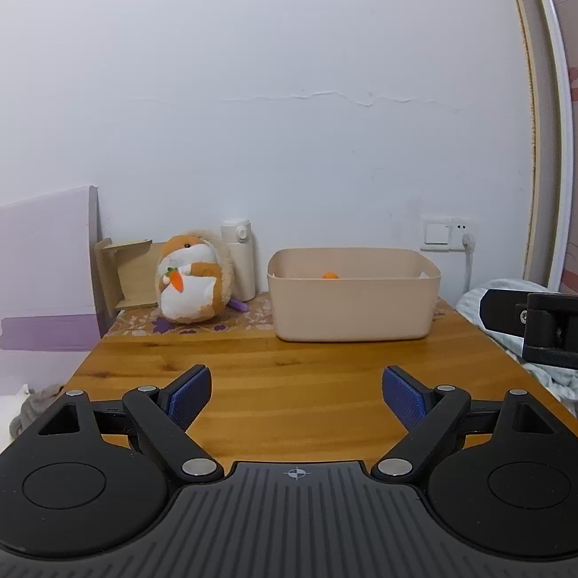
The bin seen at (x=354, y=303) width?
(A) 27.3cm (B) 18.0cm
A
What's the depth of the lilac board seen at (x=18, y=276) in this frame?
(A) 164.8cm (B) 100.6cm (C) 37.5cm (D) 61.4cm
D
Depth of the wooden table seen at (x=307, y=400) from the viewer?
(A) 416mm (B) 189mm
A
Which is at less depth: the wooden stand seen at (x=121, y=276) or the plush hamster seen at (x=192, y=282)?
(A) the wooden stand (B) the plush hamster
B
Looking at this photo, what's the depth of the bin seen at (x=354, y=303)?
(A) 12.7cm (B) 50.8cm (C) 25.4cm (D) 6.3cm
B
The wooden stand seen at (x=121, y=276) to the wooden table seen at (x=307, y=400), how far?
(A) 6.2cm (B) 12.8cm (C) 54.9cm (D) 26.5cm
C
